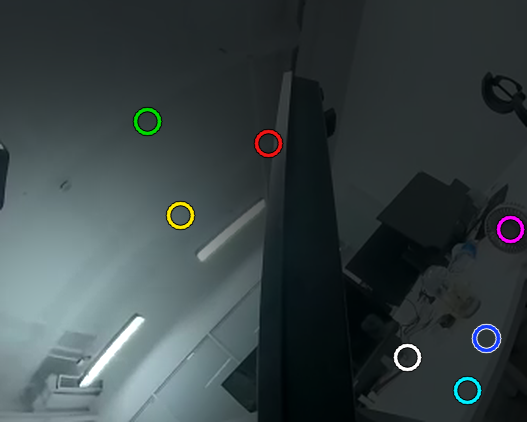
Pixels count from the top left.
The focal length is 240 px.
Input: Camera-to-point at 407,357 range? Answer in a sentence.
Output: The camera is 25.4 in from the point at 407,357.
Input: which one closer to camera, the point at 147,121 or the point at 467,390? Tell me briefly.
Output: The point at 467,390, I think.
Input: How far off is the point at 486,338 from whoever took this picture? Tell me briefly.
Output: About 12.3 in.
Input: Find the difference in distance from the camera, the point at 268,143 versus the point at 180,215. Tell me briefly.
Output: 27.6 in, approximately.
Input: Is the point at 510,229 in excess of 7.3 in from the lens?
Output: yes
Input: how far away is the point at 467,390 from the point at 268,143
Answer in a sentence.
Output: My estimate is 162.3 in.
